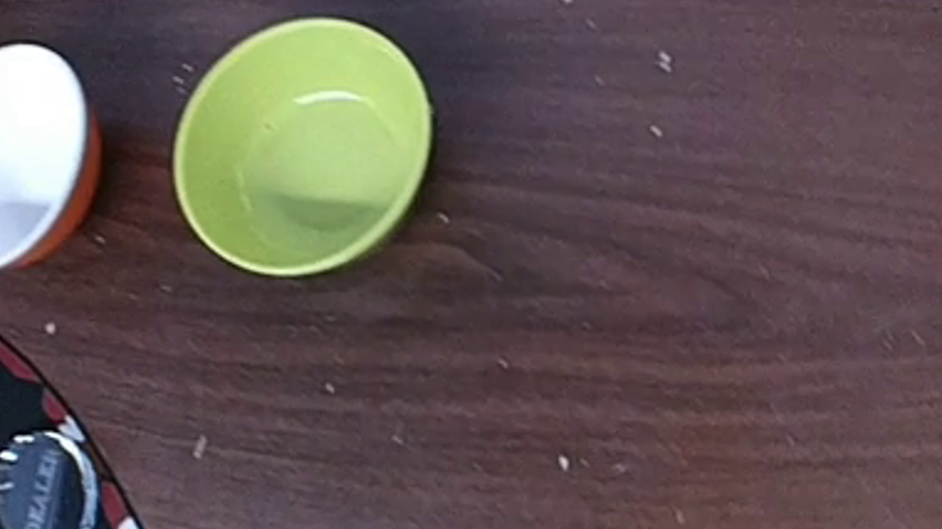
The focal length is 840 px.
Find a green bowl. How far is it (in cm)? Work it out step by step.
Pixel: (305, 134)
Endpoints: (242, 267), (363, 26)
Span in pixels = √((363 − 242)² + (267 − 26)²) = 270 px
Physical span ≈ 11.3 cm
Depth = focal length × physical span ÷ span in pixels = 840 × 11.3 ÷ 270 = 35.2 cm
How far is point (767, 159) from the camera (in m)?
0.368
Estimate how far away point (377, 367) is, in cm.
35.9
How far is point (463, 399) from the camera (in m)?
0.351
